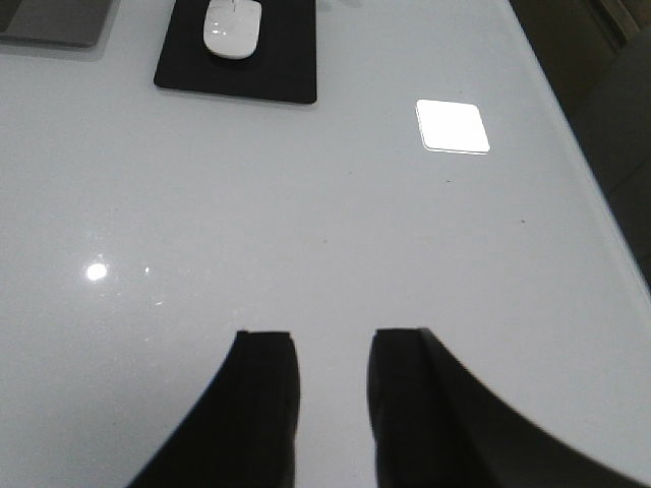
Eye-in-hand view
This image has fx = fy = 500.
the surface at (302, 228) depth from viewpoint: 42.7 cm
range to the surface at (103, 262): 38.0 cm
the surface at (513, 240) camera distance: 45.6 cm
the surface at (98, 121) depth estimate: 46.1 cm
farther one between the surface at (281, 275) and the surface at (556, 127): the surface at (556, 127)
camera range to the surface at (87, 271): 37.4 cm
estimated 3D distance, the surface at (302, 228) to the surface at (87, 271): 16.9 cm
